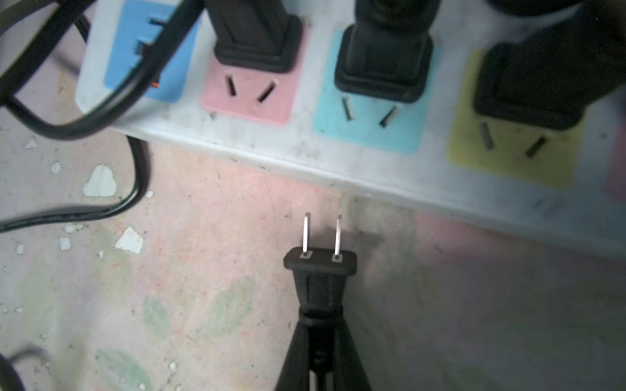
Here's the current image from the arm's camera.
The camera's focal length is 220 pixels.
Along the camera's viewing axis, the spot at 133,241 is 11.5cm out.
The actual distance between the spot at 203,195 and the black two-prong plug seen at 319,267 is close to 7.0cm.
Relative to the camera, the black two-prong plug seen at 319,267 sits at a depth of 7.8cm.
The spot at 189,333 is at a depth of 10.8cm.
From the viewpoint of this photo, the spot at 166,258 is 11.2cm away.
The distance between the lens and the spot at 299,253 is 8.6cm.
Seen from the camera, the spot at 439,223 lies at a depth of 9.4cm.
